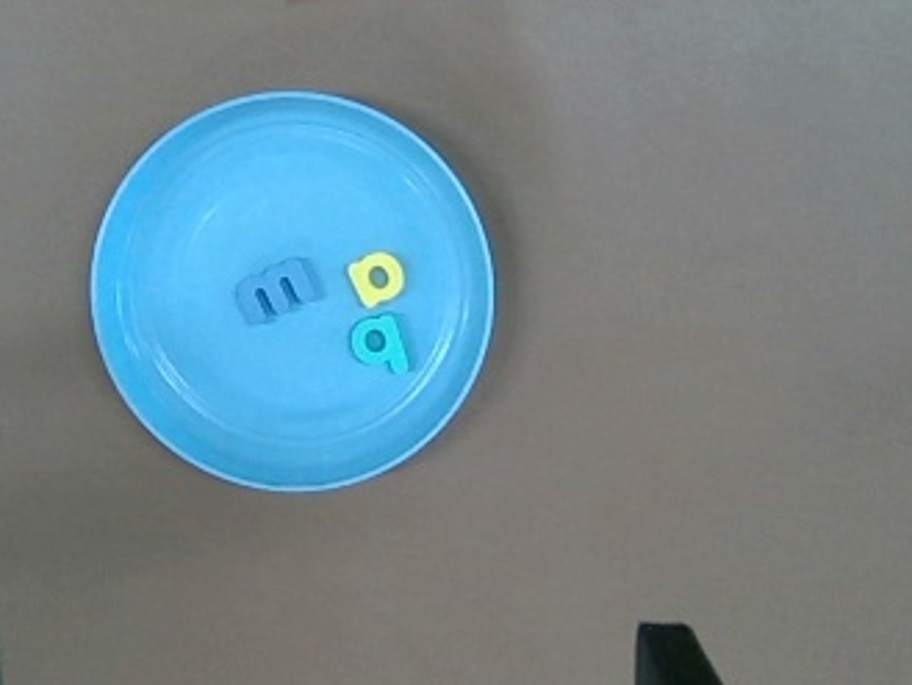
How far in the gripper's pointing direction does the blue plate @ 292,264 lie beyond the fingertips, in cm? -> Still 37.9 cm.
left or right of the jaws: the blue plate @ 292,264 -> It's left for the blue plate @ 292,264.
